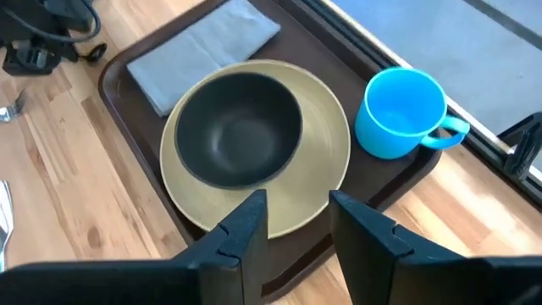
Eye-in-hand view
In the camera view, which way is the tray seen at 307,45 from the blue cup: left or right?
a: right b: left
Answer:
b
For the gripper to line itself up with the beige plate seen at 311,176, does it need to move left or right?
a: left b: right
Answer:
b
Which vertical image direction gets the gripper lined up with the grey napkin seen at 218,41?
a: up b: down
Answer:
a
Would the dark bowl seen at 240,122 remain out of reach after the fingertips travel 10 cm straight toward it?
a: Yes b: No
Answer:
a
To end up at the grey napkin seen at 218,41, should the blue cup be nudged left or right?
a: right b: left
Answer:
b
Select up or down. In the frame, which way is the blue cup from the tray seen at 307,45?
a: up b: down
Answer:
b
